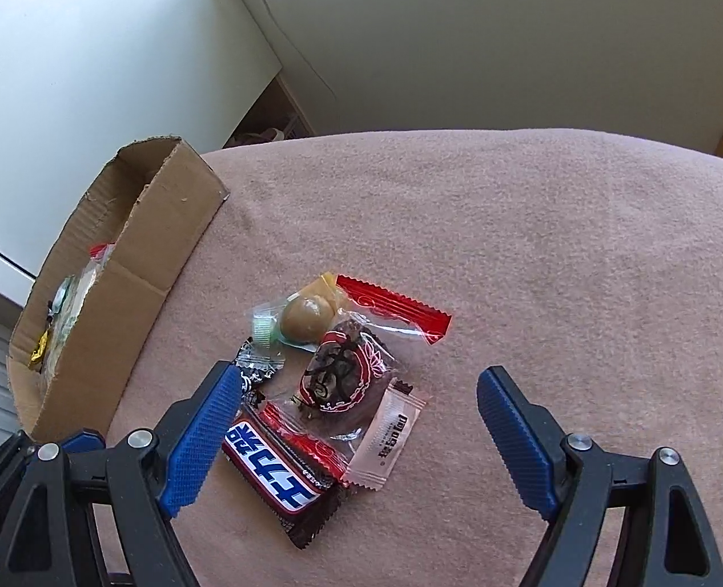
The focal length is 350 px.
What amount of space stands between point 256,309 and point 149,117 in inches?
17.59

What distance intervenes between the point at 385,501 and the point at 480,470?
43 mm

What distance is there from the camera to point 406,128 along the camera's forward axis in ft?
2.259

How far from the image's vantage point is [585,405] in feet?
0.394

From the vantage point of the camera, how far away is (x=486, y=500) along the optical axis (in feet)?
0.393

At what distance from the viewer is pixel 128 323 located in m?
0.206

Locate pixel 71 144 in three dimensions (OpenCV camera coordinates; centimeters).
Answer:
(-38.4, -19.0, 31.4)

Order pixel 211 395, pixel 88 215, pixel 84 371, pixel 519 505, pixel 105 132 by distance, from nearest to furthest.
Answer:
pixel 211 395, pixel 519 505, pixel 84 371, pixel 88 215, pixel 105 132

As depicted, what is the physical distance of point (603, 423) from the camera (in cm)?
11.3

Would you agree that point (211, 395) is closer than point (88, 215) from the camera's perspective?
Yes

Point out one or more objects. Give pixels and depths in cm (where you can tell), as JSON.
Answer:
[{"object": "brown ball candy", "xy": [305, 316], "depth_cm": 17.2}, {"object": "pink cloth", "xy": [582, 286], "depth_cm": 14.1}, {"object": "white cabinet", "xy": [69, 57]}, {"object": "chocolate bar", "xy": [278, 476], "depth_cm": 13.6}, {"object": "cardboard box", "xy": [142, 263], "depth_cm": 20.5}, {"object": "pale pink sachet", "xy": [390, 430], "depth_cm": 13.8}]

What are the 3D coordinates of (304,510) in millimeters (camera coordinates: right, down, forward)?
(-24, 94, 130)

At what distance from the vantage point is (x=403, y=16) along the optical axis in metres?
0.454

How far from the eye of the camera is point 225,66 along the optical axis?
0.515 m

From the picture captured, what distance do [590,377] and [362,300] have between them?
0.108m

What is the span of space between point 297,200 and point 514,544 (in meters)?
0.232

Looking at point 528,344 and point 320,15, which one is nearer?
point 528,344

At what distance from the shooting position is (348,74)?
1.977 feet
